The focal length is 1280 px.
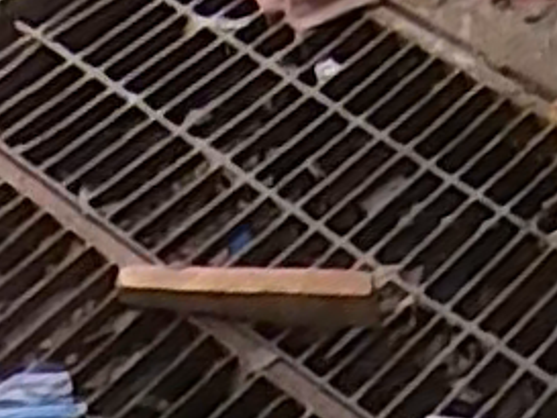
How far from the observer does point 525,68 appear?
1872mm

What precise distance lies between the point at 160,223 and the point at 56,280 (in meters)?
0.153

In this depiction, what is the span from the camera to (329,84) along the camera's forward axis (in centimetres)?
182.6

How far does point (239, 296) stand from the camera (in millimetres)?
1560

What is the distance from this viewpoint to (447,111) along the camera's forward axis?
1789mm

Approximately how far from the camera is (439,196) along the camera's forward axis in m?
1.685

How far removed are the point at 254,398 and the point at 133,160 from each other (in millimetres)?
413

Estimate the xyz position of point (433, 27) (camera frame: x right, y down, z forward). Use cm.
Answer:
(22.7, -26.5, 188.8)

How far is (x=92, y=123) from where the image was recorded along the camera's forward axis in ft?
5.921

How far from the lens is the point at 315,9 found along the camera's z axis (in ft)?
6.291

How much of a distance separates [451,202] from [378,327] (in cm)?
23.2

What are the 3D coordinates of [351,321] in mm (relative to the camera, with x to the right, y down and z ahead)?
(88, 135, 1542)

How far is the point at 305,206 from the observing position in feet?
5.548

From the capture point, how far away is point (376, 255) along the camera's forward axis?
1605 mm

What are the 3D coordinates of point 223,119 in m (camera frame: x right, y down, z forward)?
(-0.075, -0.124, 1.813)

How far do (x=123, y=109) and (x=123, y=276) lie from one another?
0.311 m
